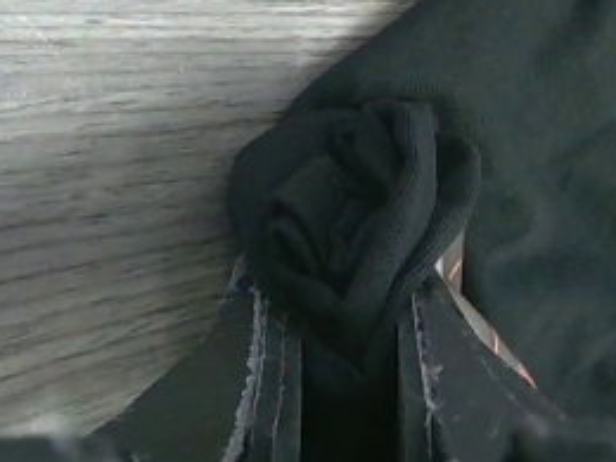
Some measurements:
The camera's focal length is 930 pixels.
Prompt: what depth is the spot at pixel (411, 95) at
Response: 17.4 centimeters

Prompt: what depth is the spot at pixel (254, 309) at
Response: 12.0 centimeters

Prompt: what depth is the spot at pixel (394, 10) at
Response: 17.5 centimeters

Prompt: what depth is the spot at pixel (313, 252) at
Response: 13.6 centimeters

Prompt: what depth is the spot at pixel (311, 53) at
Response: 16.3 centimeters

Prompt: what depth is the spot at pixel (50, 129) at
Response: 13.3 centimeters

